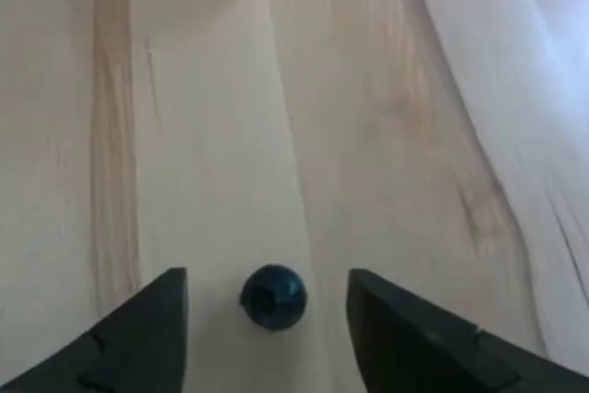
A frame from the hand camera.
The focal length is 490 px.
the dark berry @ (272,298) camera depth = 0.114 metres
